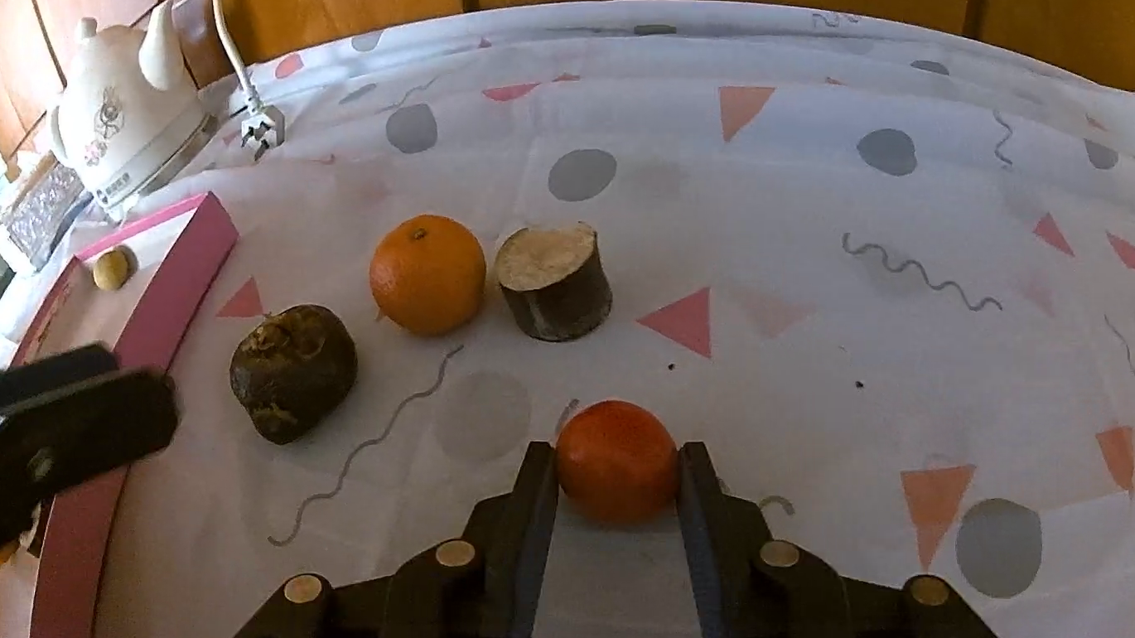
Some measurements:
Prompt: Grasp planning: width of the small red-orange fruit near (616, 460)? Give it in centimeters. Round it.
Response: 3cm.

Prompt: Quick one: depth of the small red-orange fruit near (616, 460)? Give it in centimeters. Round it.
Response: 11cm.

